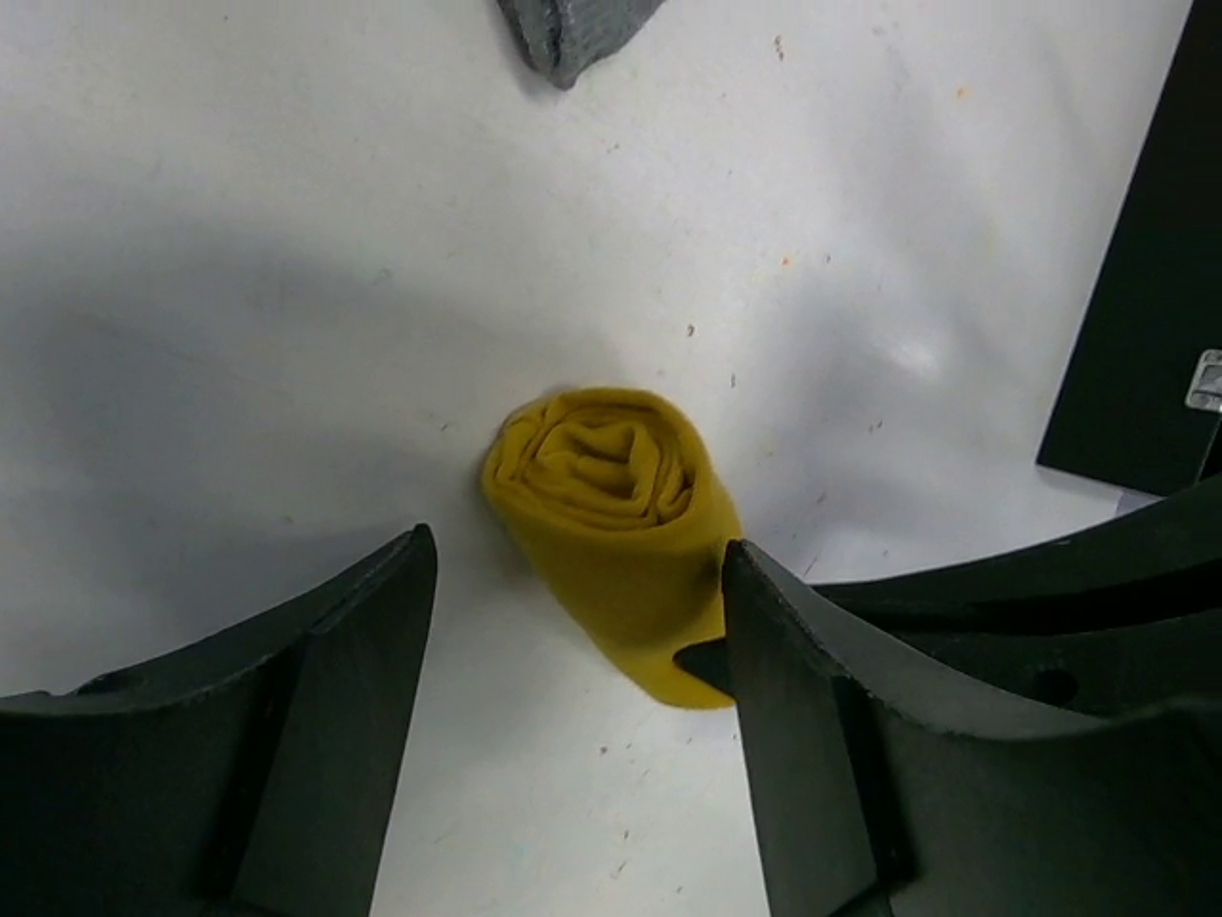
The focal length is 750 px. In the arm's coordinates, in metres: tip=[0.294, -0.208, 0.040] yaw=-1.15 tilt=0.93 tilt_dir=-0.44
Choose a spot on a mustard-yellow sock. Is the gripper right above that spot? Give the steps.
Mustard-yellow sock: pixel (615, 512)
Spot straight below the gripper: (541, 535)
Error right in the picture ≈ 0.013 m
Error up in the picture ≈ 0.003 m
Picture right, in the arm's axes = (cos(yaw), sin(yaw)) = (cos(-1.15), sin(-1.15)) = (0.408, -0.913)
Picture up, in the arm's axes = (-sin(yaw), cos(yaw)) = (0.913, 0.408)
Move = error right * picture right + error up * picture up = 0.013 * (0.408, -0.913) + 0.003 * (0.913, 0.408) = (0.008, -0.011) m
Target = tip + move = (0.294, -0.208) + (0.008, -0.011) = (0.302, -0.219) m
Distance to move = sqrt(0.008^2 + (-0.011)^2) = 0.014 m
Lined up (within 0.02 m)? 0.014 < 0.02, so yes
